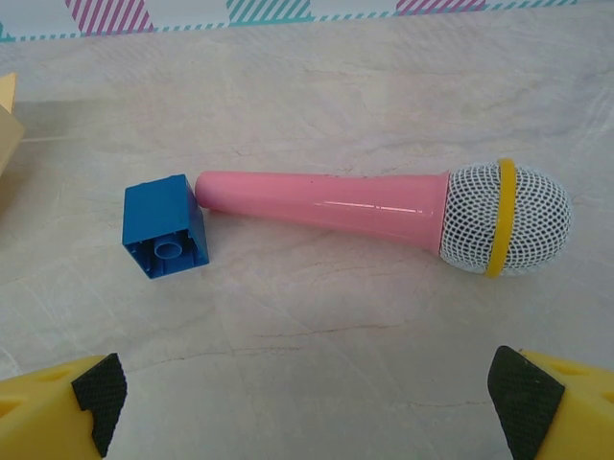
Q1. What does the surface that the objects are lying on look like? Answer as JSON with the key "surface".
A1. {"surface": "a flat, pale greyish surface with faint streaks"}

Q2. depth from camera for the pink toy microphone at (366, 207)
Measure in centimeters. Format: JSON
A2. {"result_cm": 17.7}

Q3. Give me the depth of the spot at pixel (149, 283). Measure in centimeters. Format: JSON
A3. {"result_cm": 19.4}

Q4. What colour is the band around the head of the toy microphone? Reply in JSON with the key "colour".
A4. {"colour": "yellow"}

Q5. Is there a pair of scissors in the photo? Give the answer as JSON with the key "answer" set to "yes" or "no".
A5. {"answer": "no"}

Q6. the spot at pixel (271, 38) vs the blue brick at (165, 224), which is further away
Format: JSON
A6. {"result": "spot at pixel (271, 38)"}

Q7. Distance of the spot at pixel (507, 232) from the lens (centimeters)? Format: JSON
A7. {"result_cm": 14.3}

